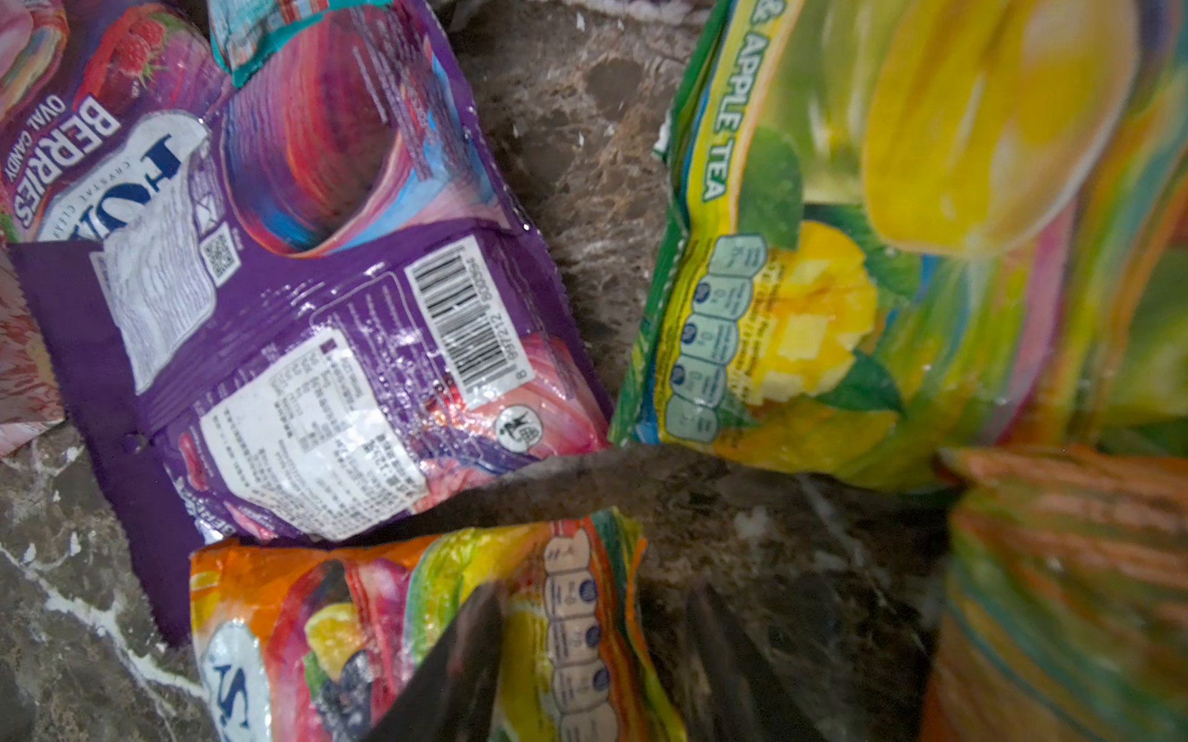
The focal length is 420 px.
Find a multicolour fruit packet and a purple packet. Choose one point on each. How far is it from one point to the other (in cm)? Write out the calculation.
Multicolour fruit packet: at (925, 161), depth ≈ 6.6 cm
Purple packet: at (291, 390), depth ≈ 10.7 cm
Gap in the image plane ≈ 13.6 cm
Depth gap = 10.7 - 6.6 = 4.1 cm
Straight-line distance = √(gap in the image plane² + depth gap²) = √(13.6² + 4.1²) = 14.2 cm
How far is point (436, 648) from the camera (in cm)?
7.2
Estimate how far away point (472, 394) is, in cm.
10.0
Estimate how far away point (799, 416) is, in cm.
7.7
